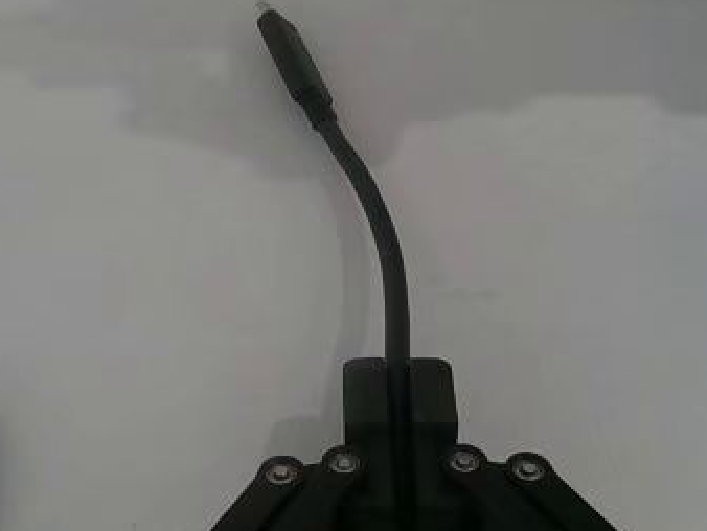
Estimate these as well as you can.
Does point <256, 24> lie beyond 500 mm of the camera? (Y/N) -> N
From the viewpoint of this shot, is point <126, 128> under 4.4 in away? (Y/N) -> N
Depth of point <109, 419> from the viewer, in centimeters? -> 16.0 cm or so.
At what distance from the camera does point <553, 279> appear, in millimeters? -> Maybe 177 mm.
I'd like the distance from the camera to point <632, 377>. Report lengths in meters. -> The depth is 0.164 m.
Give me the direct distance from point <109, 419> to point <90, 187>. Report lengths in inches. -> Estimated: 2.3 in.
